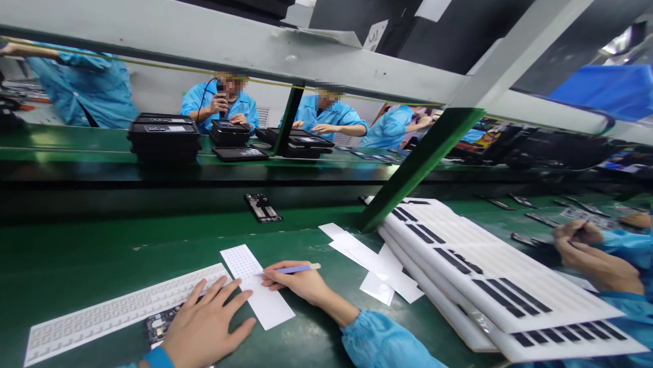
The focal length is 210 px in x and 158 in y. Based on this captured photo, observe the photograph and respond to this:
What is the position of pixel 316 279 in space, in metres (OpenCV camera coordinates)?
(-0.014, 0.218, 0.348)

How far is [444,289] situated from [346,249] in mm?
197

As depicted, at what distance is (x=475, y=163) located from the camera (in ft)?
7.157

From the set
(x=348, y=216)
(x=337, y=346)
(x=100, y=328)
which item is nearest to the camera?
(x=100, y=328)

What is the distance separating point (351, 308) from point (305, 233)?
0.251m

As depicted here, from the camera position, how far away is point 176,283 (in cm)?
28.2

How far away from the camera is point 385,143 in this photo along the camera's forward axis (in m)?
2.137

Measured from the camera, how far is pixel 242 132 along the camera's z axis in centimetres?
99.7

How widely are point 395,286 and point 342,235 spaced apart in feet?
0.585

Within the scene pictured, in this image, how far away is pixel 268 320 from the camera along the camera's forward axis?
11.46 inches

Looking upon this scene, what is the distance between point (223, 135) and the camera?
37.82 inches

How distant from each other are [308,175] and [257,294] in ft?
3.517

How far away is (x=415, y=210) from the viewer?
68.3 cm

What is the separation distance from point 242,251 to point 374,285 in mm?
291

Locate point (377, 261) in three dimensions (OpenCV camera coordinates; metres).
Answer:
(0.118, 0.247, 0.535)

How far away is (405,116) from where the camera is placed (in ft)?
6.803

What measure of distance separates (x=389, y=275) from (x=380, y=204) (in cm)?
21.3

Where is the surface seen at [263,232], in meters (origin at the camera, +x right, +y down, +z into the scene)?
(-0.156, 0.164, 0.495)

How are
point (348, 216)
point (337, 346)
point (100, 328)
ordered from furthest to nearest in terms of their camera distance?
point (348, 216)
point (337, 346)
point (100, 328)

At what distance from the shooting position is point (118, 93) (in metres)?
0.891

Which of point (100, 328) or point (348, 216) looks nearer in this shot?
point (100, 328)
